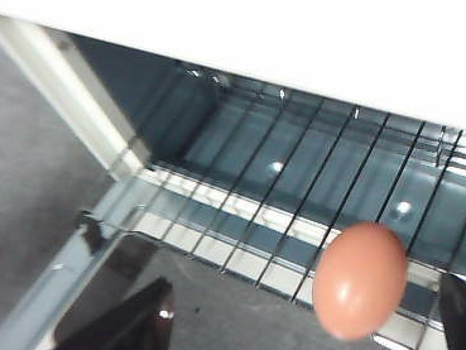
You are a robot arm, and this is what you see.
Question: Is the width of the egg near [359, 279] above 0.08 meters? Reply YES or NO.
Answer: NO

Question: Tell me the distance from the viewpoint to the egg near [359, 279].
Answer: ~25.5 centimeters

